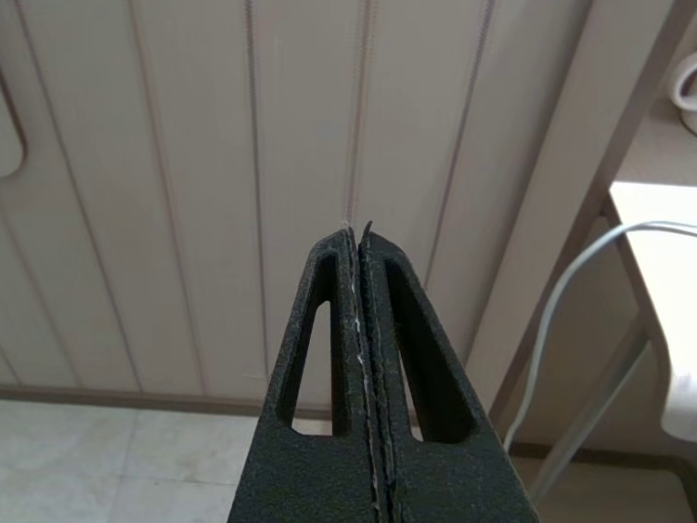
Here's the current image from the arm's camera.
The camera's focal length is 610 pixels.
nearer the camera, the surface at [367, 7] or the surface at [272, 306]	the surface at [367, 7]
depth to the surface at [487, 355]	829 millimetres
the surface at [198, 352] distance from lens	995 millimetres
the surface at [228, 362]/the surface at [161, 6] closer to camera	the surface at [161, 6]
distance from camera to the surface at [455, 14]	605 millimetres
